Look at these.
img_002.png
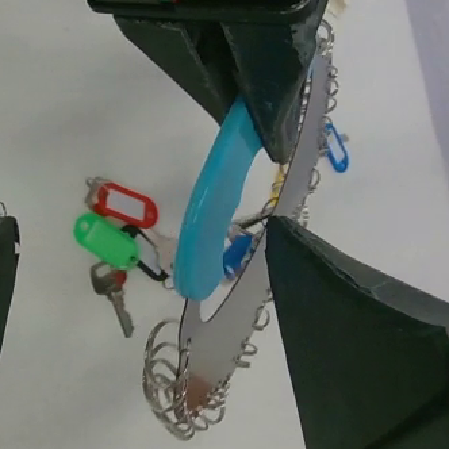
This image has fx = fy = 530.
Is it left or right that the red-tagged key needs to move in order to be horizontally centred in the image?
right
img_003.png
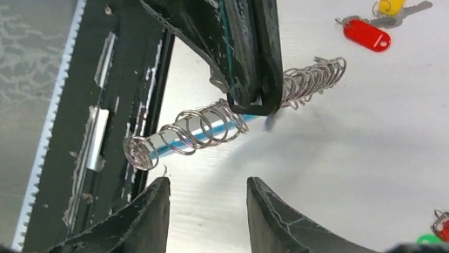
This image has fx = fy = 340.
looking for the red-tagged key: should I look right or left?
right
